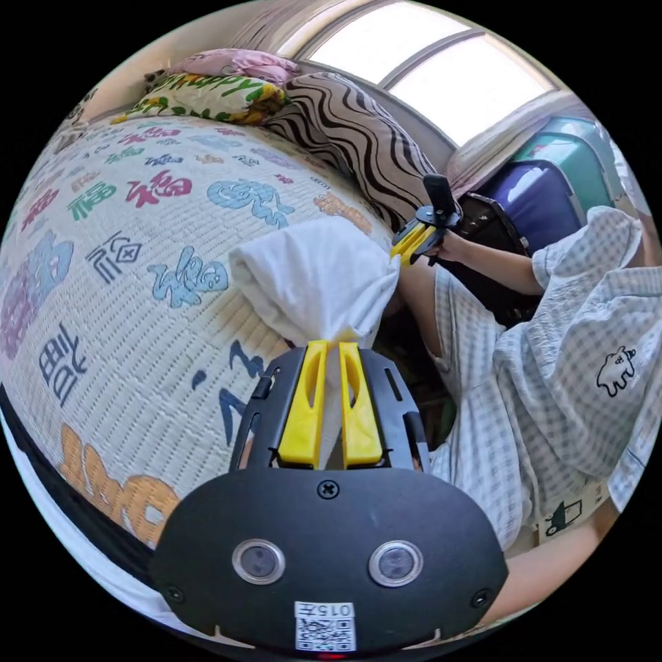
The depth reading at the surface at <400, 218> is 642 millimetres.
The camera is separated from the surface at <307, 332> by 212 millimetres.
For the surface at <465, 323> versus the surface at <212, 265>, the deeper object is the surface at <465, 323>.
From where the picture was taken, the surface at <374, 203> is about 659 millimetres away.
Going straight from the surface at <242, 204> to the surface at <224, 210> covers 43 millimetres.
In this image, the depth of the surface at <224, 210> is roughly 242 millimetres.
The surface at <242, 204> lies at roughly 270 millimetres from the camera.
